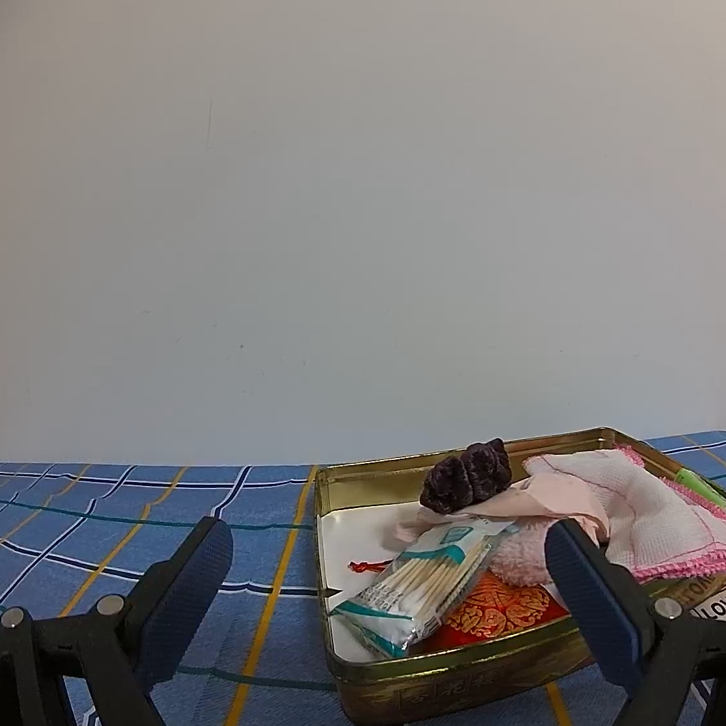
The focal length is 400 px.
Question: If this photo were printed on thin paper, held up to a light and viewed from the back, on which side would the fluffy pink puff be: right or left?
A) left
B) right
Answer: A

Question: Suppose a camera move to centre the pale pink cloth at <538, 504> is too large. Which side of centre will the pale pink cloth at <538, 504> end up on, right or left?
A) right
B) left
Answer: B

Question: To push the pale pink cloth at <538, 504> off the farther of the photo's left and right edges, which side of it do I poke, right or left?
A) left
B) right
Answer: B

